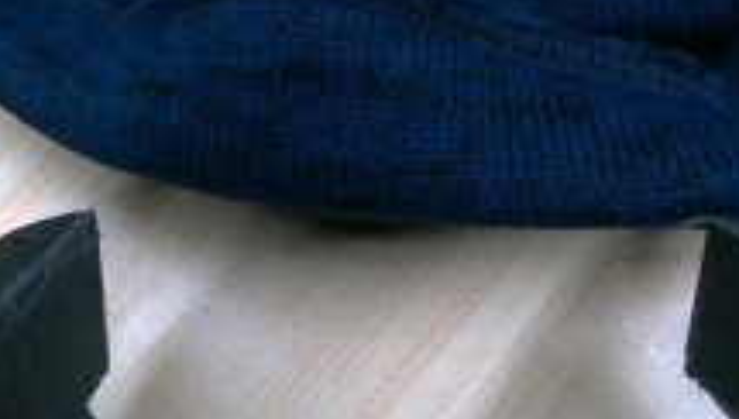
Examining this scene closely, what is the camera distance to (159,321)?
119mm

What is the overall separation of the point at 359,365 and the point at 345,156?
1.52 inches

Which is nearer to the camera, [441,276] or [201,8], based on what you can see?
[201,8]

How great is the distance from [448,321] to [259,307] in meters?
0.031

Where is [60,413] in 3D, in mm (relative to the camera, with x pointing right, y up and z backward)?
(-33, -22, -78)

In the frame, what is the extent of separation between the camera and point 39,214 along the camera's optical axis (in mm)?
125

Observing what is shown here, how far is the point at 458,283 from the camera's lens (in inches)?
4.88

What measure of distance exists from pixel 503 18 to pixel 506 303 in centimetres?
4.8

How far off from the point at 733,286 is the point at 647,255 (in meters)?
0.041

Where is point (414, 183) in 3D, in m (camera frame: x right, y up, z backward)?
(0.006, 0.003, -0.097)

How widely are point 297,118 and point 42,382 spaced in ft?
0.138

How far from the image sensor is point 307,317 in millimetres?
121

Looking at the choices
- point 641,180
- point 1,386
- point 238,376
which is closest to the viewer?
point 1,386

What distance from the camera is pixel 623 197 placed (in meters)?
0.090

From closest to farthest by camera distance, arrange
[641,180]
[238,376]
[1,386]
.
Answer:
[1,386] → [641,180] → [238,376]

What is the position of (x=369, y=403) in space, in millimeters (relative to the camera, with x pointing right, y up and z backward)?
(0, -30, -115)

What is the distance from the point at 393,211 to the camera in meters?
0.101

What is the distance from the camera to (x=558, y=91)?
9.6 centimetres

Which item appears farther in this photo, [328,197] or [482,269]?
[482,269]

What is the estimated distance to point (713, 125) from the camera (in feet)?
0.324

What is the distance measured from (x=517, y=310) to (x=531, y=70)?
43 millimetres

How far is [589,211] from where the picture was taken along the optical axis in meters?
0.090

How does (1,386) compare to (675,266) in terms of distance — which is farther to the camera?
(675,266)
